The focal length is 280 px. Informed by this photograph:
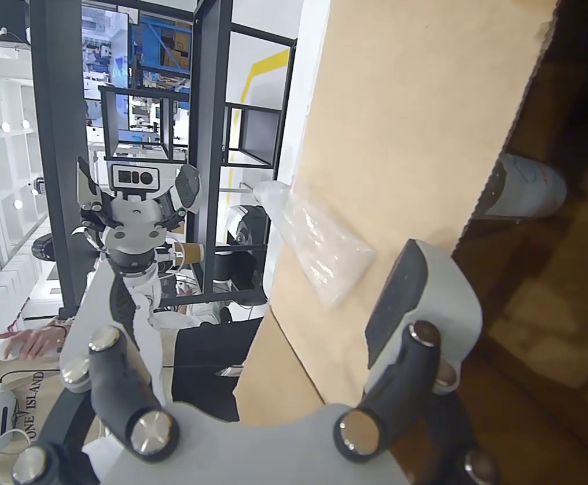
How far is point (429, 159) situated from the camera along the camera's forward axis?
11.0 centimetres

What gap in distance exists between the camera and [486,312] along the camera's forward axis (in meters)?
0.240

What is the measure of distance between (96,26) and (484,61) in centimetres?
356.8

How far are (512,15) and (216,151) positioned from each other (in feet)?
1.923

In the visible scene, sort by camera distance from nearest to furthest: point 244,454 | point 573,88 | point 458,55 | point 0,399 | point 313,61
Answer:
point 244,454 < point 458,55 < point 573,88 < point 313,61 < point 0,399

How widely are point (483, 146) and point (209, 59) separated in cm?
70.7

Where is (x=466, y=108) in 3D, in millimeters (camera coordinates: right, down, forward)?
(59, -45, 94)

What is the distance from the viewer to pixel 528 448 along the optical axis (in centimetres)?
17.3

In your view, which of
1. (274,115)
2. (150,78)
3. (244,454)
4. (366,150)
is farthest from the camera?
(150,78)

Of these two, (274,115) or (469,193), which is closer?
(469,193)

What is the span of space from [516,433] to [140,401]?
0.228 meters

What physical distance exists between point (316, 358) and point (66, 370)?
0.131 metres

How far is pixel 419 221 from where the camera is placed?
11.7cm

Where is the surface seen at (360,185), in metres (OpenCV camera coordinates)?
(0.034, -0.028, 0.145)

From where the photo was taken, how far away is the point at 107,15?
2.291 meters

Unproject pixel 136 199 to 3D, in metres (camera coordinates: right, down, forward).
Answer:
(-0.188, -0.049, 0.317)

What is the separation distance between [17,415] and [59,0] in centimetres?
101.8

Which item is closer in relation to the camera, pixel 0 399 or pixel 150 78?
pixel 0 399

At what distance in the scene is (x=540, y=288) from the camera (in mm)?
205

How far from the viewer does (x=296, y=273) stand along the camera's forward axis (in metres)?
0.196

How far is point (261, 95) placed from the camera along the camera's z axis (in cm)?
192.2

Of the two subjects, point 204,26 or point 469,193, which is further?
point 204,26

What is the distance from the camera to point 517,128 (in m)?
0.208
